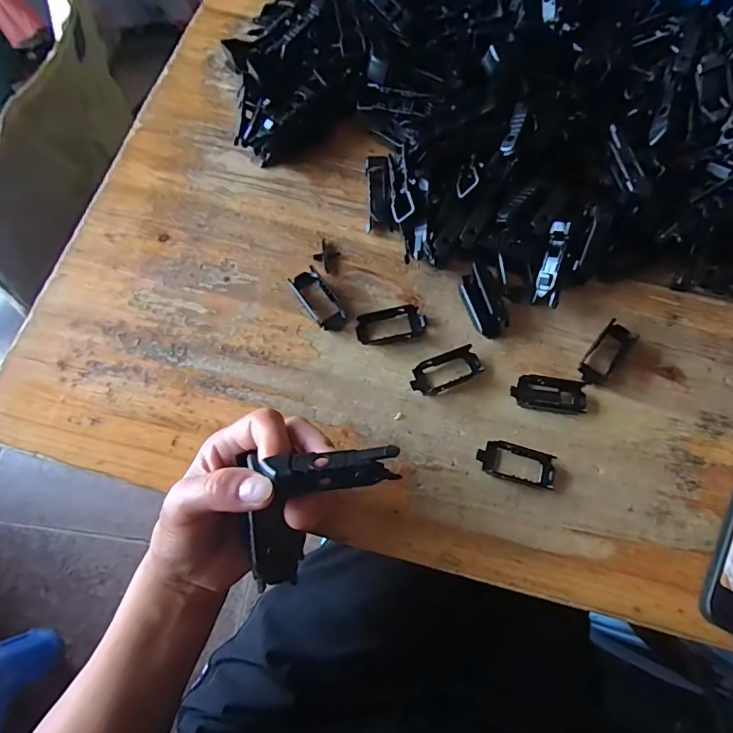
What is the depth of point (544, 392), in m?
0.316
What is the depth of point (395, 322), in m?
0.324
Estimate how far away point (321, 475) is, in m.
0.220
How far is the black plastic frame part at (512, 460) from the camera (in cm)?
30.5
